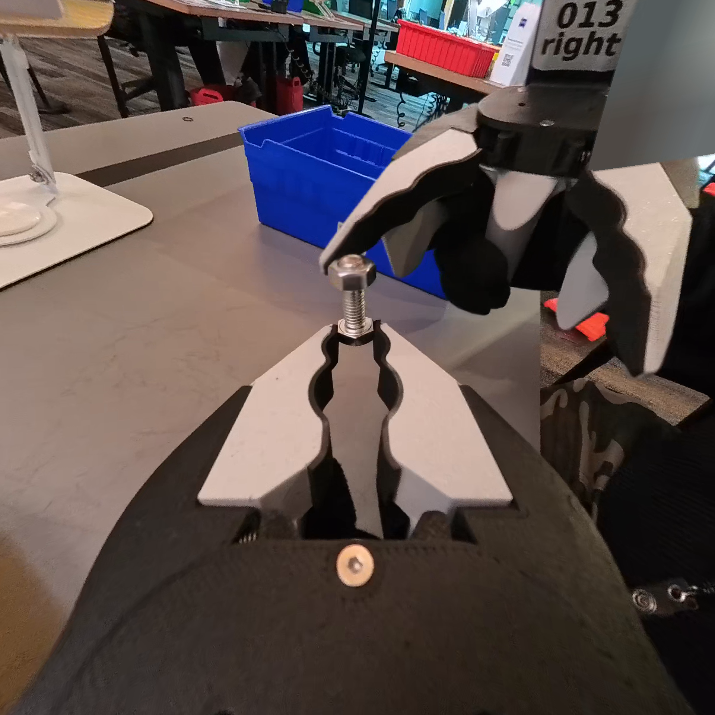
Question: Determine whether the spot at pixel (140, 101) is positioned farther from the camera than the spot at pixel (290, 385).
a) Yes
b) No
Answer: a

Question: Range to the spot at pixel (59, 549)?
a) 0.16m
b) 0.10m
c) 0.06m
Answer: a

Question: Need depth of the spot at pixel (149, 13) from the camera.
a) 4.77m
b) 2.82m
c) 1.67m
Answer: c

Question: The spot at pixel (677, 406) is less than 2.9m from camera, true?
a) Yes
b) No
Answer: a

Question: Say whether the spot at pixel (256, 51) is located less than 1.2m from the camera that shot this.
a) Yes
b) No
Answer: b

